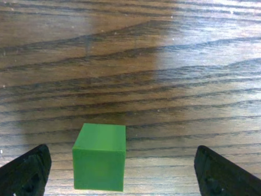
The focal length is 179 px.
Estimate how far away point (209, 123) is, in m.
0.108
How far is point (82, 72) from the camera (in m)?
0.098
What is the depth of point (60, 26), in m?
0.090
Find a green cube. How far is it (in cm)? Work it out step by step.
Position in the image: (99, 157)
Endpoints: (72, 155), (125, 158)
Size in the image = √((125 − 72)² + (158 − 155)²) = 53 px
Real size ≈ 2.5 cm
Depth = focal length × real size ÷ size in the image = 179 × 2.5 ÷ 53 = 8.4 cm
